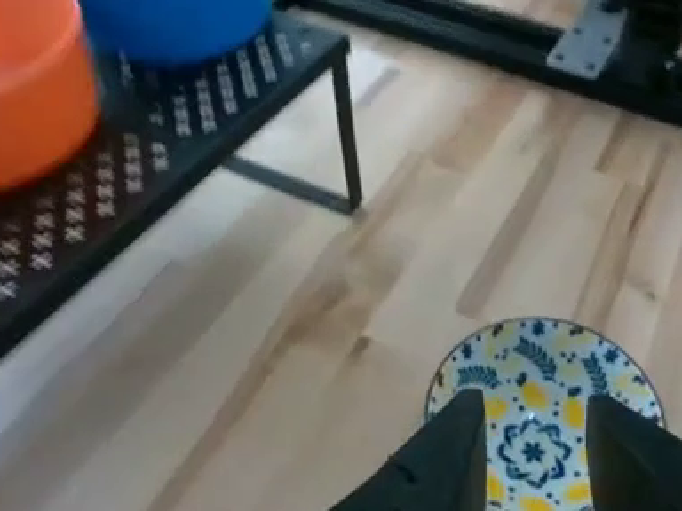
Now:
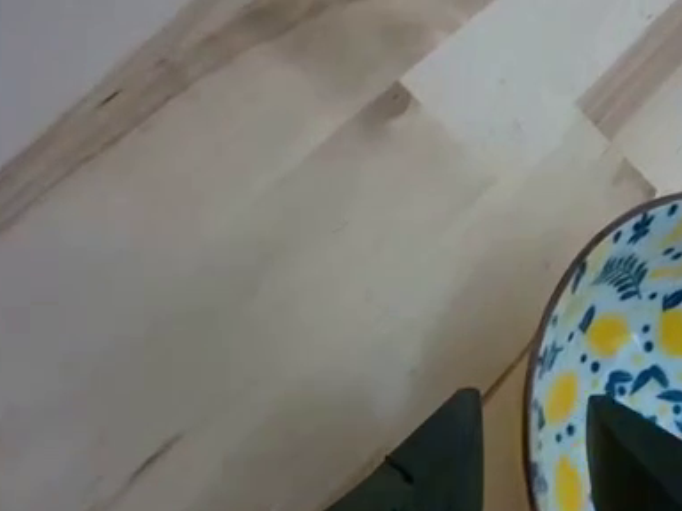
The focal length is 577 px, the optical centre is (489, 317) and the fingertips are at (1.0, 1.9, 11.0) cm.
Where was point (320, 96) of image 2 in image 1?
[327, 355]
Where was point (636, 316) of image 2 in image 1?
[506, 394]
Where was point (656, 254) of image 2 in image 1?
[491, 360]
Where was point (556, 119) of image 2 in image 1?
[444, 320]
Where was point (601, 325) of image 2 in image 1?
[487, 405]
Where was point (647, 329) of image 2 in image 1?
[516, 399]
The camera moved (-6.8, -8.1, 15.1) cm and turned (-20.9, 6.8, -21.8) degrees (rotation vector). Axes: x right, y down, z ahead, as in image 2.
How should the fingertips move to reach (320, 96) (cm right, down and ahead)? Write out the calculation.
In image 1: (327, 355)
Lens distortion: small
With the camera's turn undone = (327, 355) rotated by (20.9, -6.8, 21.8) degrees = (277, 55)
Parallax in x = 277 - 320 = -43 px
Pixels from centre = 277 - 489 = -212 px
Depth = (focal length * move right - pixels from centre * move ahead) / parallax = (577 * (-6.8) - (-212) * 15.1) / (-43) = (-3923.6 - (-3201.2)) / (-43) = -722.4 / (-43) = 16.8 cm
Right of the camera = (x - centre x) * depth / focal length = (320 - 489) * 16.8 / 577 = -4.9 cm
Down from the camera = (y - centre y) * depth / focal length = (96 - 317) * 16.8 / 577 = -6.4 cm
Offset = (right, down, depth) - fingertips = (-4.9, -6.4, 16.8) - (1.0, 1.9, 11.0) = (-5.9, -8.3, 5.8) cm
Would the fingertips close on that exact spot? no
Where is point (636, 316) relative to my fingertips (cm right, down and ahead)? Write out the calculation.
In image 1: (506, 394)
Lens distortion: small
With the camera's turn undone = (506, 394) rotated by (20.9, -6.8, 21.8) degrees = (448, 173)
Parallax in x = 448 - 636 = -188 px
Pixels from centre = 448 - 489 = -41 px
Depth = (focal length * move right - pixels from centre * move ahead) / parallax = (577 * (-6.8) - (-41) * 15.1) / (-188) = (-3923.6 - (-619.1)) / (-188) = -3304.5 / (-188) = 17.6 cm
Right of the camera = (x - centre x) * depth / focal length = (636 - 489) * 17.6 / 577 = 4.5 cm
Down from the camera = (y - centre y) * depth / focal length = (316 - 317) * 17.6 / 577 = 0.0 cm
Offset = (right, down, depth) - fingertips = (4.5, 0.0, 17.6) - (1.0, 1.9, 11.0) = (3.5, -1.9, 6.6) cm
Would the fingertips close on that exact spot? no
